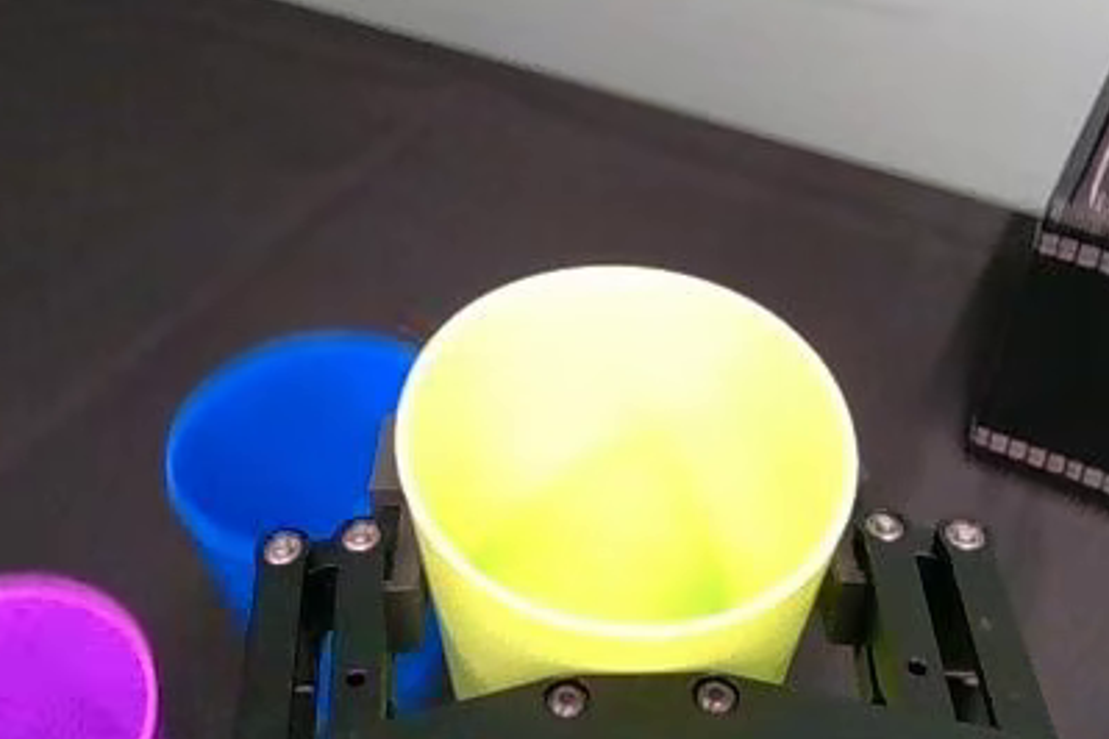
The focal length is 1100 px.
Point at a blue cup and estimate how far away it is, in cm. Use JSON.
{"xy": [273, 437], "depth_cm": 26.8}
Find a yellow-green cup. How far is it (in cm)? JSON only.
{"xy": [626, 451], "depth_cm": 18.6}
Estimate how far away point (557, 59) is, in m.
0.87
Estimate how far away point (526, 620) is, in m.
0.13
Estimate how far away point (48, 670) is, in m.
0.22
